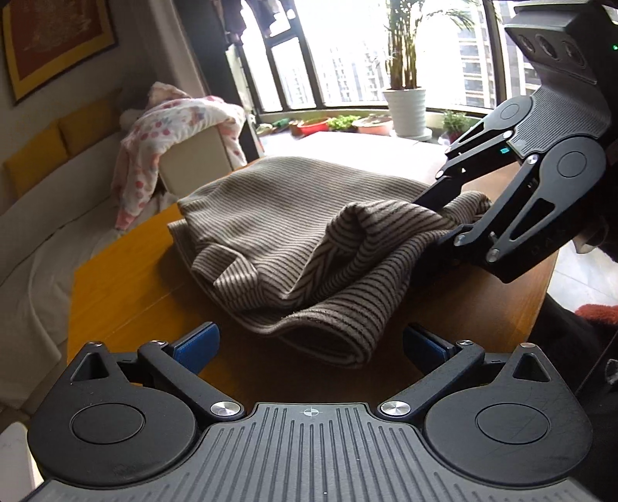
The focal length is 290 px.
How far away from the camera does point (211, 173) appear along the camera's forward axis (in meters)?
0.877

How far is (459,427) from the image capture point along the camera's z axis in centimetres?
4.8

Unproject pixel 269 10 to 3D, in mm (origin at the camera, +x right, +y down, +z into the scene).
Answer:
(-371, -2240, 1916)

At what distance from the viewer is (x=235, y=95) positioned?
127.9 centimetres

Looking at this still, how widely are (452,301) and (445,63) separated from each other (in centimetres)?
220.4

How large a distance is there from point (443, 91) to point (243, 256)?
225.6 centimetres

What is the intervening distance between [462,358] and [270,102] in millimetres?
4061

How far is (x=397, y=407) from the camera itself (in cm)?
6.2

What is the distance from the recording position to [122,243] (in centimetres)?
40.7

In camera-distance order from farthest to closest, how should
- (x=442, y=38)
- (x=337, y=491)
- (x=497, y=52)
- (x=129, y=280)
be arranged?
(x=442, y=38) > (x=497, y=52) > (x=129, y=280) > (x=337, y=491)

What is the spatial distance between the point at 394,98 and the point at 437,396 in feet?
6.713

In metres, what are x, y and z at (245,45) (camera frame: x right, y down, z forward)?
(-0.848, -2.773, 3.021)

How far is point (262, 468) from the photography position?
42 millimetres

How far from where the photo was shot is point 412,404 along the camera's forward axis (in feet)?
0.205

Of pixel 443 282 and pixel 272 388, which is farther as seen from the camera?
pixel 443 282

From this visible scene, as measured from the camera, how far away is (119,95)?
1.046 metres

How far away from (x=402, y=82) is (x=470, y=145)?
1.894 m

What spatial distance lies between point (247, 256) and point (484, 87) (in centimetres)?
217.1

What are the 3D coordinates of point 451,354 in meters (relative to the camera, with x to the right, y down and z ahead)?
(0.056, 0.039, 0.099)

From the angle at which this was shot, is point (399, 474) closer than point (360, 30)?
Yes

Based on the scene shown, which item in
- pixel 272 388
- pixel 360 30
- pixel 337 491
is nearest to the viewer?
pixel 337 491

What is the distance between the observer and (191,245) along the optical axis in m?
0.277

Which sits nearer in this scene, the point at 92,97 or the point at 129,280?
the point at 129,280
